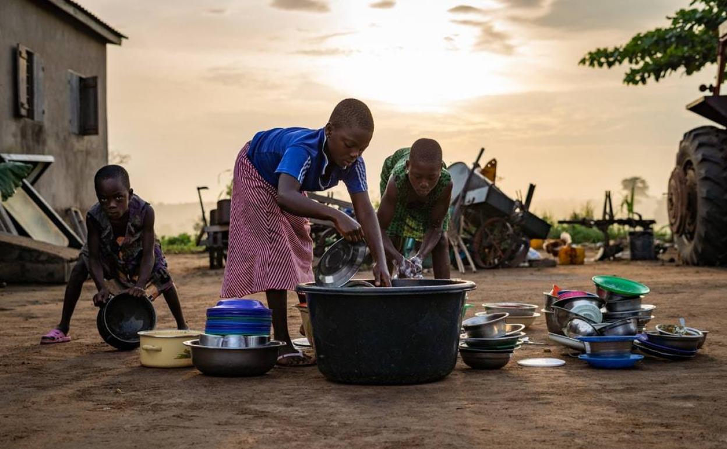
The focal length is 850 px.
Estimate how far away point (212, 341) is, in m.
4.19
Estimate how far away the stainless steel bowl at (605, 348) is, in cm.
433.6
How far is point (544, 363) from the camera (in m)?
4.47
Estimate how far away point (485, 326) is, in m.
4.43
